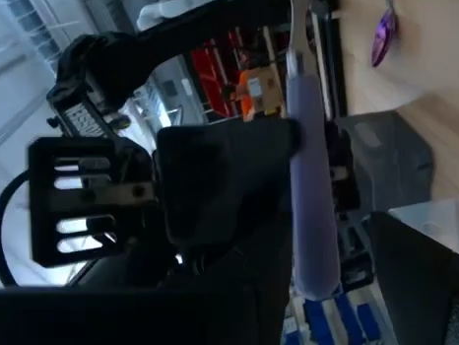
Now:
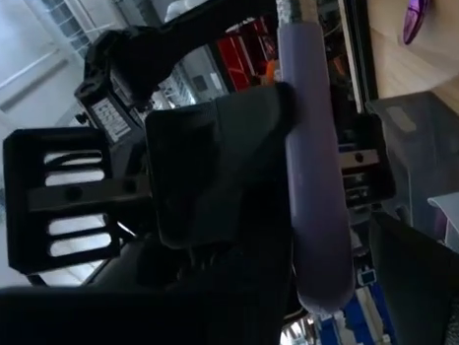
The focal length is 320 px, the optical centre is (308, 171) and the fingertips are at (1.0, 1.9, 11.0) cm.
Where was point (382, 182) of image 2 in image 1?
[349, 195]
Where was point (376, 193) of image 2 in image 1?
[344, 205]
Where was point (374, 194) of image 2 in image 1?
[342, 205]
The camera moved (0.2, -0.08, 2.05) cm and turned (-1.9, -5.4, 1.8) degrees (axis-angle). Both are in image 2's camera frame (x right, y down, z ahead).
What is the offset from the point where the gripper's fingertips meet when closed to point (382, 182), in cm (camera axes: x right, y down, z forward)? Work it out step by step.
Match in image 1: (349, 195)
Lens distortion: small
Without the rotation = (349, 195) rotated by (1.9, 5.4, -1.8) degrees = (381, 183)
Shift in x = 381 - 382 = -1 px, too small to triangulate
Depth ≈ 18.5 cm
Right of the camera = (x - centre x) · depth / focal length = (382 - 308) · 18.5 / 320 = 4.3 cm
Down from the camera = (y - centre y) · depth / focal length = (182 - 171) · 18.5 / 320 = 0.6 cm
From the fingertips = (right, down, depth) - fingertips = (4.3, 0.6, 18.5) - (1.0, 1.9, 11.0) = (3.3, -1.3, 7.5) cm
Between the fingers? no
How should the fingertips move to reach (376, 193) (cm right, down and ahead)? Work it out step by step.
Match in image 1: (344, 205)
Lens distortion: small
Without the rotation = (344, 205) rotated by (1.9, 5.4, -1.8) degrees = (376, 193)
Shift in x = 376 - 376 = 0 px, too small to triangulate
Depth ≈ 17.9 cm
Right of the camera = (x - centre x) · depth / focal length = (376 - 308) · 17.9 / 320 = 3.8 cm
Down from the camera = (y - centre y) · depth / focal length = (193 - 171) · 17.9 / 320 = 1.2 cm
From the fingertips = (right, down, depth) - fingertips = (3.8, 1.2, 17.9) - (1.0, 1.9, 11.0) = (2.8, -0.7, 6.9) cm
Between the fingers? no
